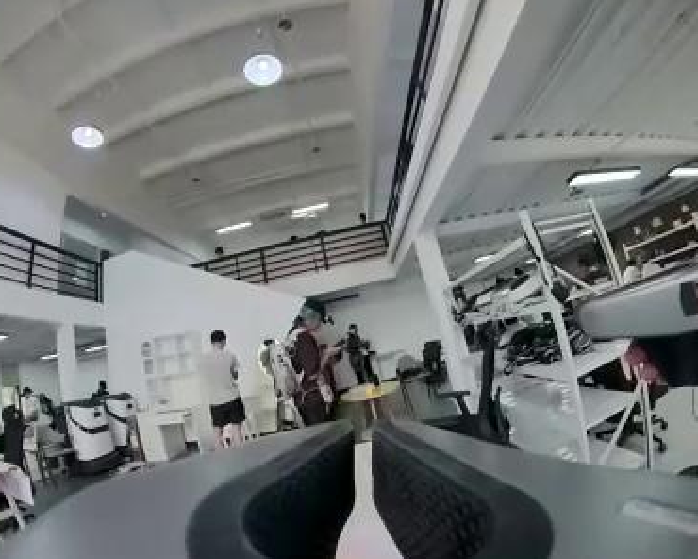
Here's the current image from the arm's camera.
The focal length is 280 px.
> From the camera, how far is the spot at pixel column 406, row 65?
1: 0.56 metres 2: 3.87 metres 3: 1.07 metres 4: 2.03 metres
2
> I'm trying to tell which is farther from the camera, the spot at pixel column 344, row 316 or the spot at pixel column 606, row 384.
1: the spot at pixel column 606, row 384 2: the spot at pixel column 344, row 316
2
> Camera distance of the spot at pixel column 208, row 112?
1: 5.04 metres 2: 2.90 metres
1
